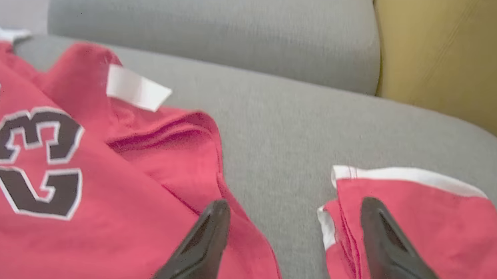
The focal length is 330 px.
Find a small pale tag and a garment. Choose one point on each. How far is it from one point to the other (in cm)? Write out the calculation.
Small pale tag: pixel (132, 88), depth ≈ 27.4 cm
Garment: pixel (444, 211), depth ≈ 25.6 cm
Gap across the image ≈ 27.2 cm
Depth gap = 27.4 - 25.6 = 1.8 cm
Distance = sqrt(gap across the image^2 + depth gap^2) = sqrt(27.2^2 + 1.8^2) = 27.3 cm
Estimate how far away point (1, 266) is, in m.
0.190
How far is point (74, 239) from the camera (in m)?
0.207
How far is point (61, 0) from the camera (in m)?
0.486
